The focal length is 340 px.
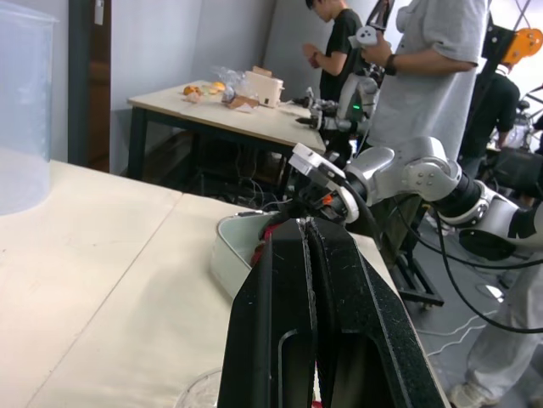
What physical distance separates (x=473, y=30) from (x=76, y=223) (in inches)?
42.95

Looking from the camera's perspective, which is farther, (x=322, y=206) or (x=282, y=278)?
(x=322, y=206)

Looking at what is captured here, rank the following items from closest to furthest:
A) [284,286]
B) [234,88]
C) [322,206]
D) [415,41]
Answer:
[284,286]
[322,206]
[415,41]
[234,88]

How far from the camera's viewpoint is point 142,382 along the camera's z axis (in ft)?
0.965

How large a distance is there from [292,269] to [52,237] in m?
0.485

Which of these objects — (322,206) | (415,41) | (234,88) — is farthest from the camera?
(234,88)

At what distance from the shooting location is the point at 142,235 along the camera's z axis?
49.9 cm

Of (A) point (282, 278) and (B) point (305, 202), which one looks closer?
(A) point (282, 278)

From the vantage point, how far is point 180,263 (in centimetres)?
45.9

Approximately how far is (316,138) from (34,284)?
1207mm

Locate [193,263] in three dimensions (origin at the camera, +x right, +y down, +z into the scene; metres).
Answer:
(-0.109, 0.081, 0.462)

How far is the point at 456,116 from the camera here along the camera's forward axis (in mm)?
1043

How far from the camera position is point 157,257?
18.11 inches

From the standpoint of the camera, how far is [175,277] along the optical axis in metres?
0.433

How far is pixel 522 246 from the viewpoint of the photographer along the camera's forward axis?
1.231 feet

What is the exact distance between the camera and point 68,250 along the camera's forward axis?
1.417ft

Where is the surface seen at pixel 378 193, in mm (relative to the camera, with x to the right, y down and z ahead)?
(132, -15, 417)

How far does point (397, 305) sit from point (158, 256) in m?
0.441

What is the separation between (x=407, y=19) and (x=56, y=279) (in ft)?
3.941

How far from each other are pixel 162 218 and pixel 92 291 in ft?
0.649

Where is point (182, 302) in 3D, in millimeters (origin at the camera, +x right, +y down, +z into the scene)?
(-106, 115, 397)

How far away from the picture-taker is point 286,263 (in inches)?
2.76
